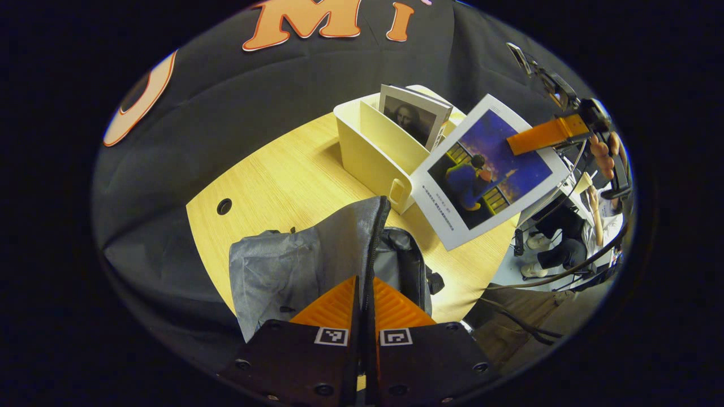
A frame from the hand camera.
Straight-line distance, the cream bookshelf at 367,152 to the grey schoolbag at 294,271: 29.2 cm.
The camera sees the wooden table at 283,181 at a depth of 45.1 cm.
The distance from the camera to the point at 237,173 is 46.3 cm.
